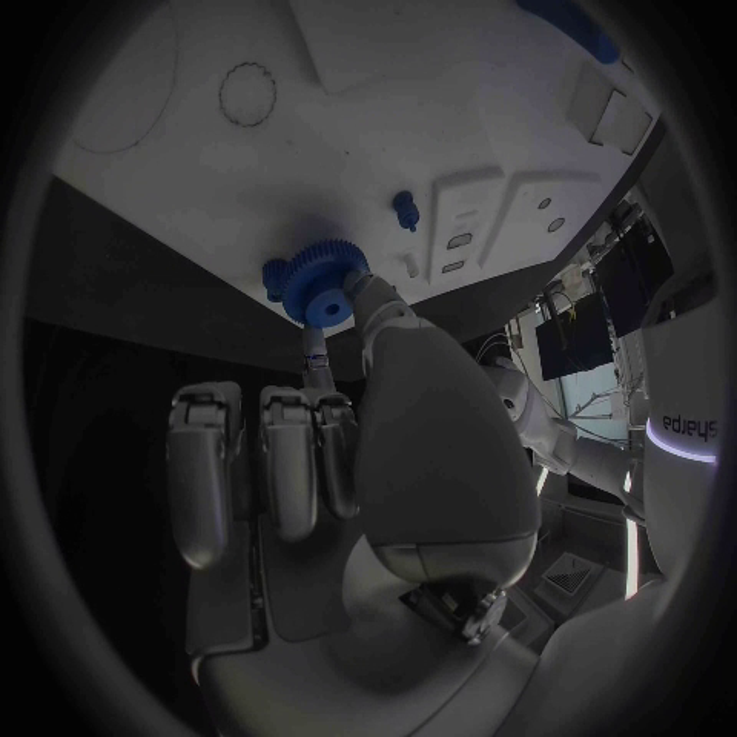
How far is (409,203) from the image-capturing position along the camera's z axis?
112 mm

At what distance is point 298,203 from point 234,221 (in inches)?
1.55

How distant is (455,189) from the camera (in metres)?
0.106

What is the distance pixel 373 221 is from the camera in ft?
0.429

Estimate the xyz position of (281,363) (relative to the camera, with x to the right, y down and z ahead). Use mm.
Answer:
(-147, -8, 352)

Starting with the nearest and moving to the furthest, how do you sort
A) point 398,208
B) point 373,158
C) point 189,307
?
point 373,158, point 398,208, point 189,307

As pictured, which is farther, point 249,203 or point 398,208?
point 398,208

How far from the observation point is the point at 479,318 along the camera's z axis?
43.7 centimetres

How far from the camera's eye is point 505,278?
26.3cm

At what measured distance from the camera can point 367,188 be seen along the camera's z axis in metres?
0.104

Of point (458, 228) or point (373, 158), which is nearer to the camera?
point (373, 158)

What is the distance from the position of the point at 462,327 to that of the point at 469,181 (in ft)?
1.337

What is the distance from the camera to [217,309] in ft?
0.532

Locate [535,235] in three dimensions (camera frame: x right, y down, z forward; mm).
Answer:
(184, -114, 159)

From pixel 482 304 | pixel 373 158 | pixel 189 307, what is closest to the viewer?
pixel 373 158

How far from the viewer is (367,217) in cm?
12.5

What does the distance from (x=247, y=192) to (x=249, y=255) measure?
44 millimetres

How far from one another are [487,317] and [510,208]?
0.370 meters

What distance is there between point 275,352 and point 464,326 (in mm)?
419

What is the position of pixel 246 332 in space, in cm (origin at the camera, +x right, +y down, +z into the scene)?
(-13.9, -3.4, 21.9)

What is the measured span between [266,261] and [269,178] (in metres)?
0.058

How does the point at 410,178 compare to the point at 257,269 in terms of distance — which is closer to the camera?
the point at 410,178

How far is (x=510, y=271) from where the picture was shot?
23.6cm
